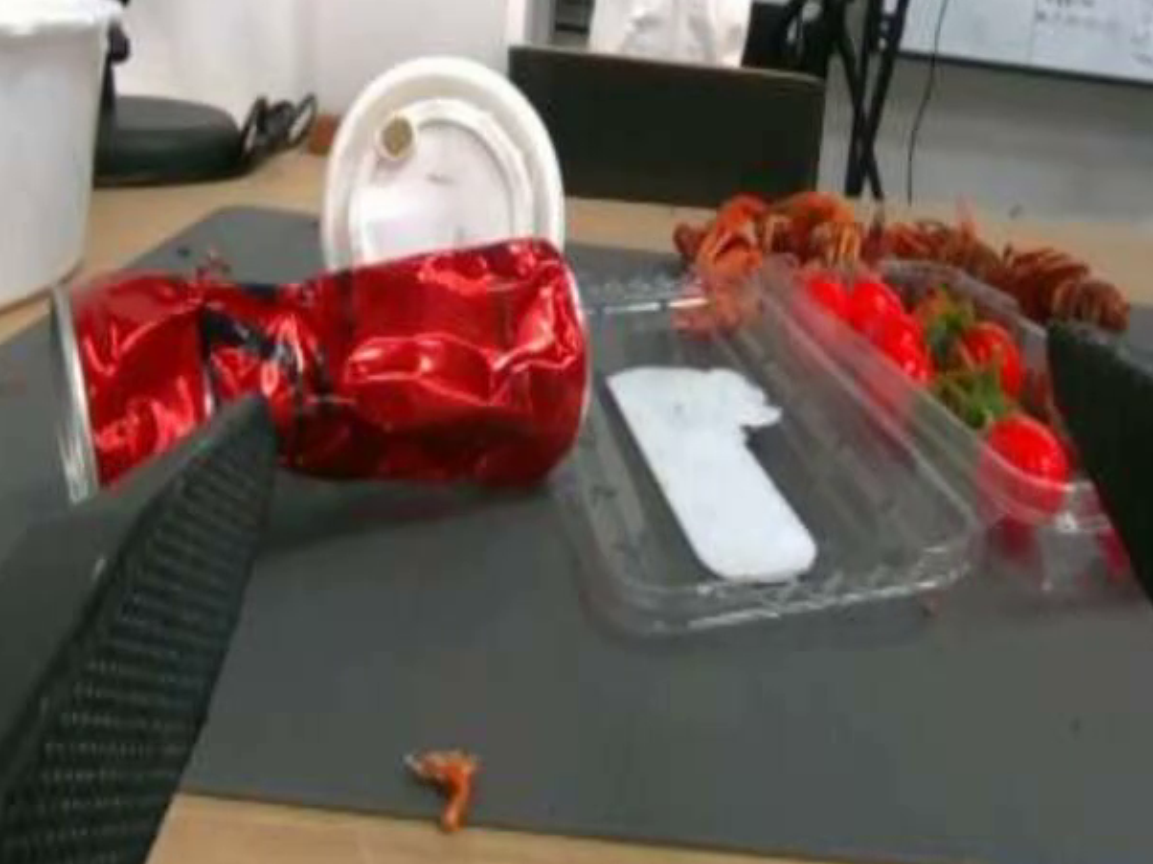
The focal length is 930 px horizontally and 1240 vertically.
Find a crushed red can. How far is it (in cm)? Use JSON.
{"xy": [422, 368], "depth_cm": 24.2}
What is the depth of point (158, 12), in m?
0.76
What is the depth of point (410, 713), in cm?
18.8
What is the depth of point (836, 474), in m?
0.29
